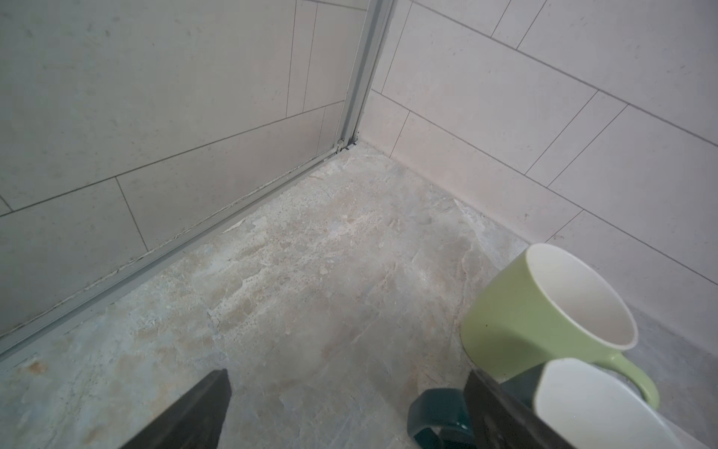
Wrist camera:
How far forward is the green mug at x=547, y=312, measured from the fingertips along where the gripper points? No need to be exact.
7 centimetres
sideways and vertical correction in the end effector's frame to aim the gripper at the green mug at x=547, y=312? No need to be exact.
right 13 centimetres, down 3 centimetres
